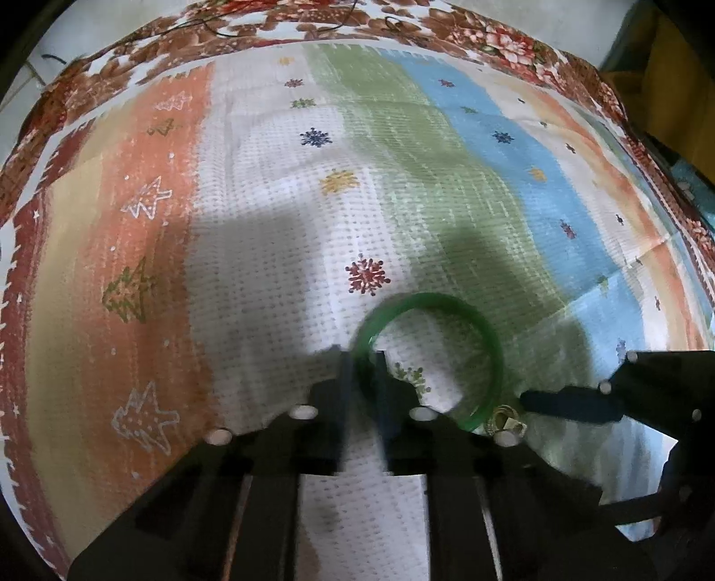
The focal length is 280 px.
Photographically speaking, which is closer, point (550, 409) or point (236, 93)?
point (550, 409)

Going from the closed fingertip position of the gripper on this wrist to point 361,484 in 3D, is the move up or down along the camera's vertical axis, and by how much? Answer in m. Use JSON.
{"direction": "down", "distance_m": 0.047}

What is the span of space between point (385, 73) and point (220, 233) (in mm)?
266

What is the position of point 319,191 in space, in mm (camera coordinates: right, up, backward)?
(-25, 62, -153)

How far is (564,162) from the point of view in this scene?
0.235 meters

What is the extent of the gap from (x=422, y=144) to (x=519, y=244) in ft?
0.352

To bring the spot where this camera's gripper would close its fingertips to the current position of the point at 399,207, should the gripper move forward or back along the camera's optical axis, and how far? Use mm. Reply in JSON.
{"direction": "forward", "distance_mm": 28}

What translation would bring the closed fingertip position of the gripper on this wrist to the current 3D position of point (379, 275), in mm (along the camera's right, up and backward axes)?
(9, 45, -9)

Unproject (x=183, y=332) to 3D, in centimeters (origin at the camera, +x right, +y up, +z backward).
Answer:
(-8.6, -1.8, -11.1)

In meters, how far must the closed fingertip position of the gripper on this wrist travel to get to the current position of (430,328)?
0.039

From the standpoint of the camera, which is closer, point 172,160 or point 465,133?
point 172,160

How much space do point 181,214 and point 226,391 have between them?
0.353 ft

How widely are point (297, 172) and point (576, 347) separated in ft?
0.719

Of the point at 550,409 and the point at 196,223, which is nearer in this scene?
the point at 550,409

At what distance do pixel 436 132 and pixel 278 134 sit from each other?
13.2cm

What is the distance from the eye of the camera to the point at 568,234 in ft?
0.602

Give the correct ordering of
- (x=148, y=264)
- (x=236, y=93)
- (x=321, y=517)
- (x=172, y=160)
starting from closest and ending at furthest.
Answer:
(x=321, y=517), (x=148, y=264), (x=172, y=160), (x=236, y=93)

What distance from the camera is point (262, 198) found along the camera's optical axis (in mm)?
146

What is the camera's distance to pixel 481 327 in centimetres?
13.7

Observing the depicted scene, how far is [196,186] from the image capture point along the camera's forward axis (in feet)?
0.471

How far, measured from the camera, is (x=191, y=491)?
0.150 feet

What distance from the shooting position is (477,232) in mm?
163

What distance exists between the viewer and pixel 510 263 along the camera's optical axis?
0.159 m

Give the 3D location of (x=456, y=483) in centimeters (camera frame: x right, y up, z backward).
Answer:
(2.2, -4.5, -5.1)

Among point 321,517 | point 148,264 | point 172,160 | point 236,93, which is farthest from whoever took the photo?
point 236,93

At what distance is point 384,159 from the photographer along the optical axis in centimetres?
17.4

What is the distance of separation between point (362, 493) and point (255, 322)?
0.091 meters
